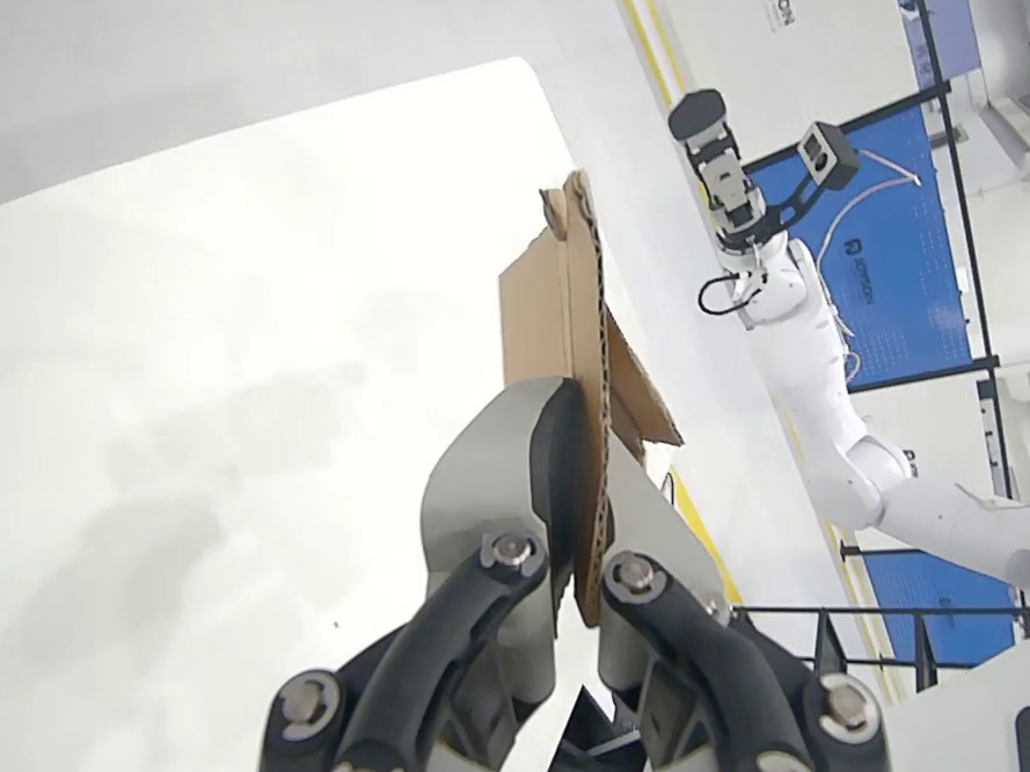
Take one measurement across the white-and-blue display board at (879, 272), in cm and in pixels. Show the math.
True span ≈ 140.0 cm
Edges: (850, 132), (901, 377)
Apparent span = sqrt((901 - 850)^2 + (377 - 132)^2) = 250 px
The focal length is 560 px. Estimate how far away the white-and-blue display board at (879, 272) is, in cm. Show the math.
Depth = focal length * true span / apparent span = 560 * 140.0 / 250 = 313.6 cm
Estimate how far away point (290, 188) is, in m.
0.396
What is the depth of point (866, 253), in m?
2.958
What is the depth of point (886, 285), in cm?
300.4
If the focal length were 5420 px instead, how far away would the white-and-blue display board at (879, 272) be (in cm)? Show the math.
Depth = focal length * true span / apparent span = 5420 * 140.0 / 250 = 3035.2 cm
